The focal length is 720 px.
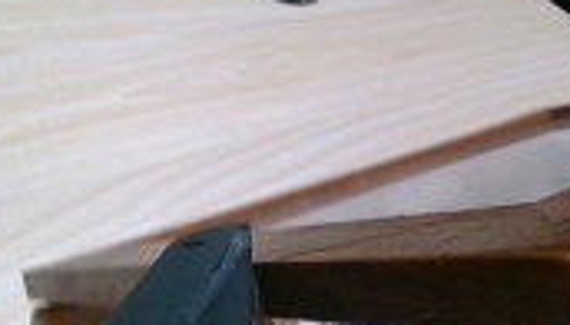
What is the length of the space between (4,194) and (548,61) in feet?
1.32

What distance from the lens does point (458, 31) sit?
0.55 m

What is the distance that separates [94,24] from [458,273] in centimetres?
40.7

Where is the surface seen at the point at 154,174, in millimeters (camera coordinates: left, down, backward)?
(61, 6, -357)

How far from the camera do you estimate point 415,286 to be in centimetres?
7.9

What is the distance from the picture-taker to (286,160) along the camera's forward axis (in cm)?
38.6

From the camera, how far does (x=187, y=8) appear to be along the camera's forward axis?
49.0 cm

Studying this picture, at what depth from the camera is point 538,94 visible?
1.647 ft

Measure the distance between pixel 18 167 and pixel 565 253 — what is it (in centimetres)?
31.6

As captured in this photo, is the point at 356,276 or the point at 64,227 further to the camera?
the point at 64,227

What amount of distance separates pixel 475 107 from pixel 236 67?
6.15 inches

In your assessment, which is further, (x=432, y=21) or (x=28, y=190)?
(x=432, y=21)

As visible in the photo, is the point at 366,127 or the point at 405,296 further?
the point at 366,127

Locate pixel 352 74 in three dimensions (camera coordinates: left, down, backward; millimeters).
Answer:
(-45, -56, -469)

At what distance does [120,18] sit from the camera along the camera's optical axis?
0.46 metres

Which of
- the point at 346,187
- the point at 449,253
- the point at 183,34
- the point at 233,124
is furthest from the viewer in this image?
the point at 183,34

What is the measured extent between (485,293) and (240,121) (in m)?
0.34

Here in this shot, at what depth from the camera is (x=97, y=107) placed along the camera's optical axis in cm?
38.9

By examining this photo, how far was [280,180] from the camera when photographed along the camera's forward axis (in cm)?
37.1

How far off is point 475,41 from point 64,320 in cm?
41.0

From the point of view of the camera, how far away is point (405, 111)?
0.45 meters

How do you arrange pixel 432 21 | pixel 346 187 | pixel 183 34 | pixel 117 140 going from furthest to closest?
pixel 432 21 > pixel 183 34 > pixel 117 140 > pixel 346 187

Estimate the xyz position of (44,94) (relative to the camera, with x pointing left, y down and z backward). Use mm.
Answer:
(119, -33, -390)
